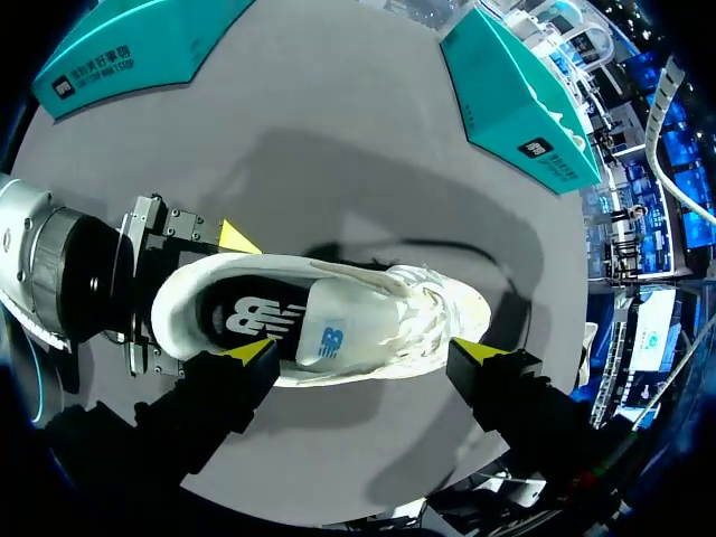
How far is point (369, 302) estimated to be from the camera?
0.482 ft

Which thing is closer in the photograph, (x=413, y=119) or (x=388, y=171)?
(x=388, y=171)

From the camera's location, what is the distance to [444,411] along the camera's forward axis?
0.260 meters

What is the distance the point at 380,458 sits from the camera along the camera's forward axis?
0.725ft

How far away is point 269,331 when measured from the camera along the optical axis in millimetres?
161

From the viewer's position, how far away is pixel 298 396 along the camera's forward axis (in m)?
0.200

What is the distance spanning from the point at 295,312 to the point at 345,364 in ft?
0.186

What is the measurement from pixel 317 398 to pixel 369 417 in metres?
0.068

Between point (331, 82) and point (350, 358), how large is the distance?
310 millimetres

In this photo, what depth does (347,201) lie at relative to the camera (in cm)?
23.7

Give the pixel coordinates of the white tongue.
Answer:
[337, 331]

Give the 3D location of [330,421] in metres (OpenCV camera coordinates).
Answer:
(-0.035, 0.173, 0.207)

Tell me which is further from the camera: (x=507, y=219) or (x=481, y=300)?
(x=507, y=219)

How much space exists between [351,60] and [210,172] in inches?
9.95

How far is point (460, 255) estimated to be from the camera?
285mm

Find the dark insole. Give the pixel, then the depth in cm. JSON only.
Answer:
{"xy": [241, 319], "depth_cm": 15.4}

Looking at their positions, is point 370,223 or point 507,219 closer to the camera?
point 370,223

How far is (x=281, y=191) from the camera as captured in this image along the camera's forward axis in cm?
21.4

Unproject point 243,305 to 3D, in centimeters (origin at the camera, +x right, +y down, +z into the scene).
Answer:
(-8.7, 3.5, 15.5)
